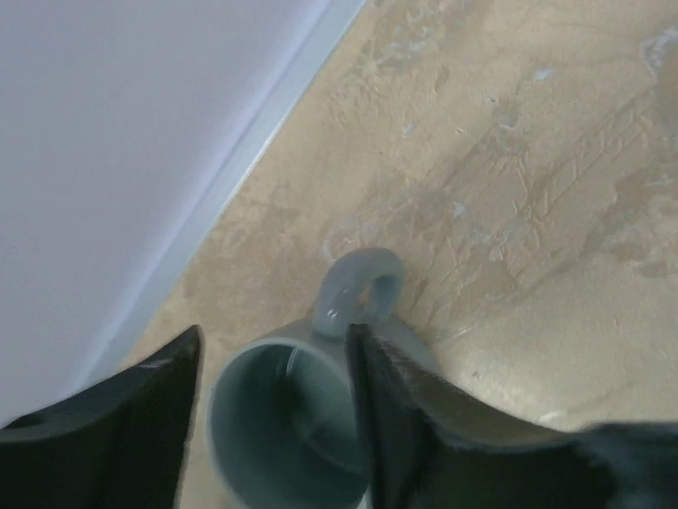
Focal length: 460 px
Q1. What's the 3D distance the point at (x=67, y=41) to the wall seen at (x=12, y=191)?
A1. 8.8 cm

Q2. Find the depth of the grey mug seen at (x=282, y=445).
A2. 26.3 cm

Q3. What distance separates the wall seen at (x=12, y=191) from the camera?
A3. 23.4 cm

Q4. Find the depth of the point at (x=188, y=488).
A4. 33.6 cm

Q5. The point at (x=67, y=41): less than 27 cm from camera?
A5. Yes

Q6. Distance from camera: which is greater, the point at (x=293, y=454) or the point at (x=660, y=245)?
A6. The point at (x=293, y=454)

Q7. Which has the larger distance to the camera, the point at (x=127, y=311) or the point at (x=379, y=188)?
A7. The point at (x=127, y=311)

Q8. Could you work out the distance between the point at (x=127, y=311) and the point at (x=293, y=454)?
A8. 20.0 cm

